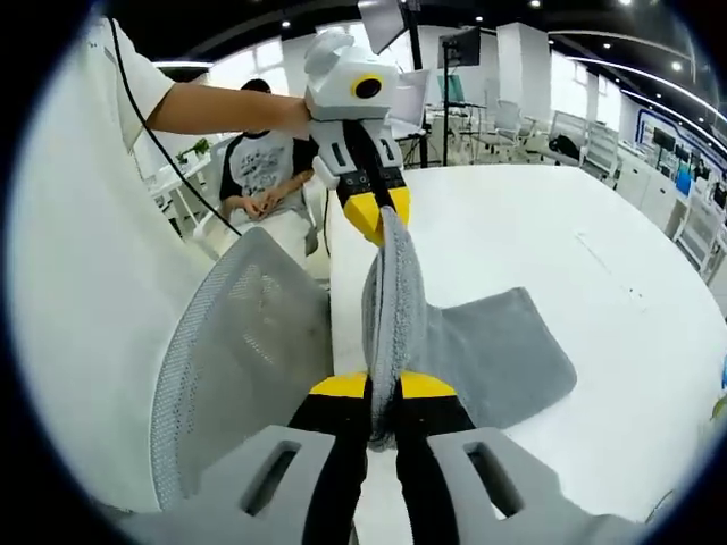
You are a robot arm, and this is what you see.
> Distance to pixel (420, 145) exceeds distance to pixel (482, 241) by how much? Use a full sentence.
The offset in depth of pixel (420, 145) relative to pixel (482, 241) is 50 centimetres.
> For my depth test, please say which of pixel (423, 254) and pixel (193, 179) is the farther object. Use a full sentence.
Seen from the camera, of pixel (423, 254) and pixel (193, 179) the further one is pixel (193, 179).
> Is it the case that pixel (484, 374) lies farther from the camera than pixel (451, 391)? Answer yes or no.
yes
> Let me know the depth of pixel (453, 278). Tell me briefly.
The camera is separated from pixel (453, 278) by 40 centimetres.
